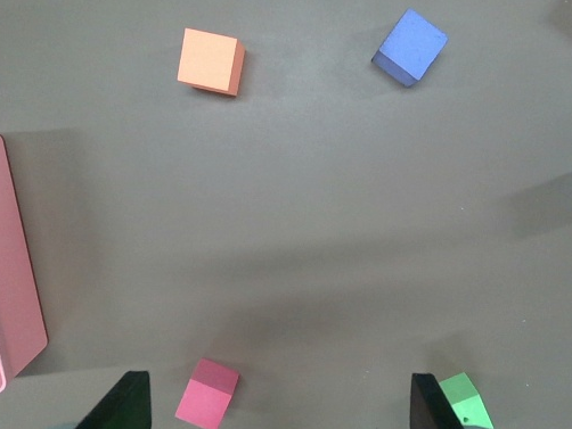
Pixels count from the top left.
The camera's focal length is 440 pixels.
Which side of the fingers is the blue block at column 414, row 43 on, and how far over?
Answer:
Right 12.8 centimeters
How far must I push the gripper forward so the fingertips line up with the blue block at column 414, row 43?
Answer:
35.6 centimeters
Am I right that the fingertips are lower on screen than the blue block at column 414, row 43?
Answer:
Yes
